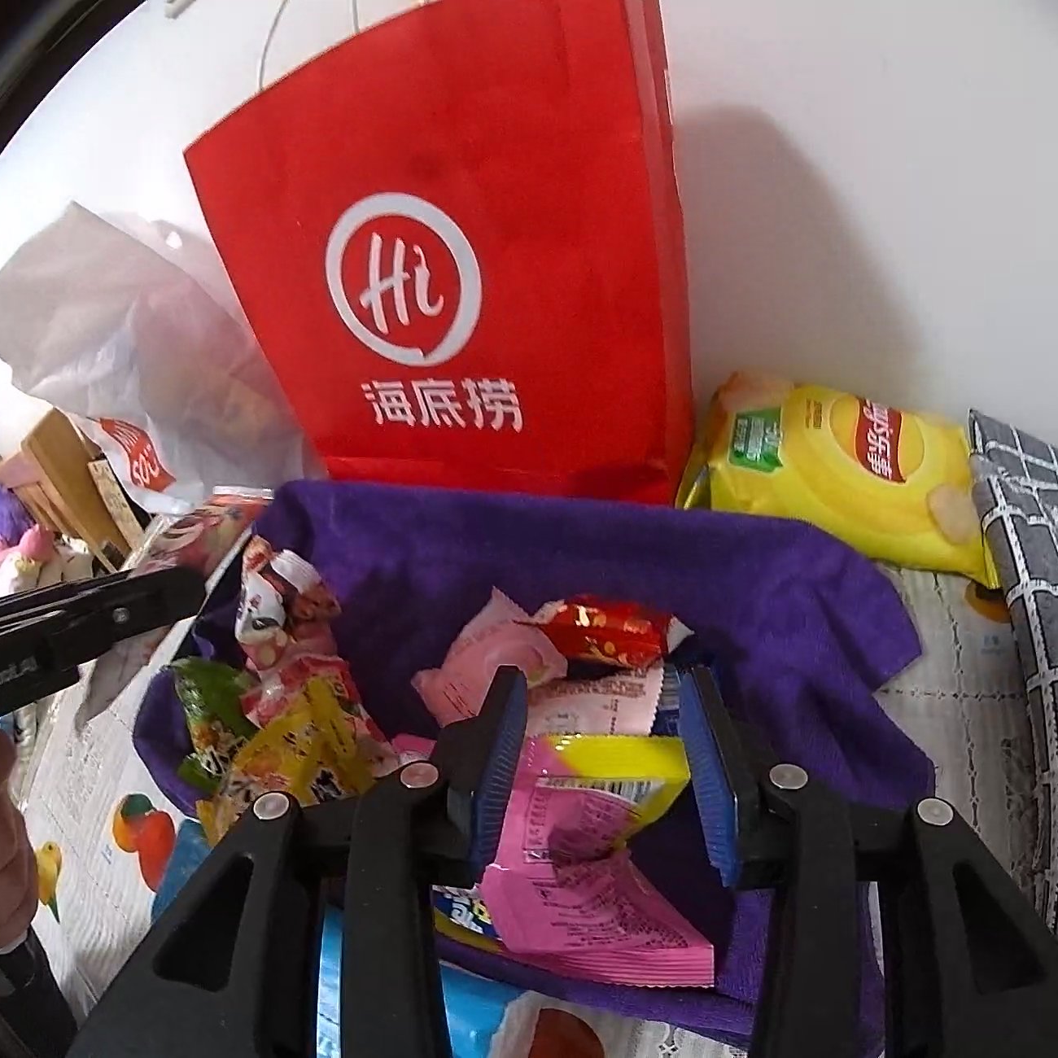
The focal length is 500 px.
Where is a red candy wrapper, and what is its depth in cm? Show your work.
Position in the image: (586, 626)
Endpoints: (605, 662), (615, 601)
Span in the image = √((615 - 605)² + (662 - 601)²) = 62 px
Actual span ≈ 2.3 cm
Depth = focal length × actual span / span in the image = 500 × 2.3 / 62 = 18.5 cm
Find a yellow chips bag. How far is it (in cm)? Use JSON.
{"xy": [885, 479], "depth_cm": 23.2}
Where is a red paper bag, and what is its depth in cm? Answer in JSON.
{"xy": [446, 225], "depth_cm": 15.3}
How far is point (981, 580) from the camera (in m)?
0.218
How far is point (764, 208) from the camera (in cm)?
22.6
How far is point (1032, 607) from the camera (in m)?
0.160
